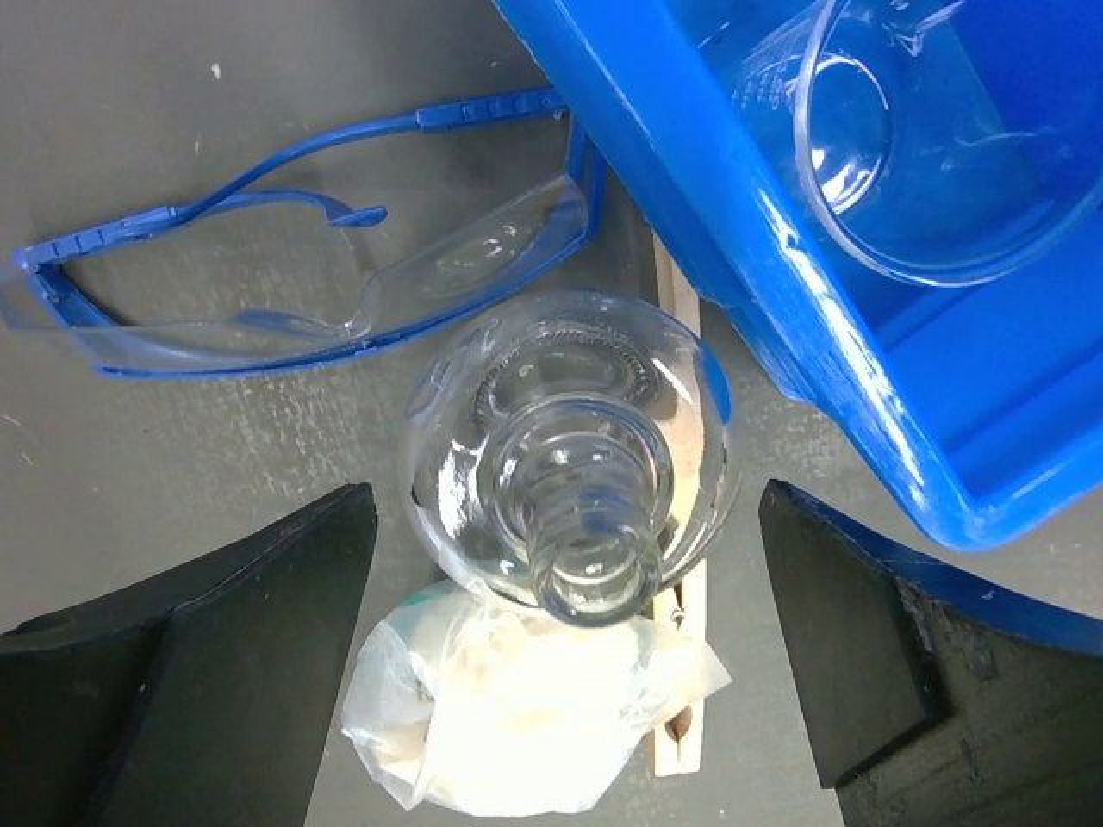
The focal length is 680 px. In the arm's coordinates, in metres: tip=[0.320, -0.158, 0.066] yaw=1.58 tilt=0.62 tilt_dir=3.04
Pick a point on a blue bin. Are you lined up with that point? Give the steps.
Blue bin: at (967, 391)
Spot straight below the gripper: (564, 501)
Error right in the picture: about 0.085 m
Error up in the picture: about 0.024 m
Picture right, in the arm's axes = (cos(yaw), sin(yaw)) = (cos(1.58), sin(1.58)) = (-0.009, 1.000)
Picture up, in the arm's axes = (-sin(yaw), cos(yaw)) = (-1.000, -0.009)
Move = error right * picture right + error up * picture up = 0.085 * (-0.009, 1.000) + 0.024 * (-1.000, -0.009) = (-0.025, 0.085) m
Goal = tip + move = (0.320, -0.158) + (-0.025, 0.085) = (0.295, -0.073) m
Length of the move = sqrt((-0.025)^2 + 0.085^2) = 0.089 m
Lined up (within 0.02 m)? 0.089 >= 0.02, so no
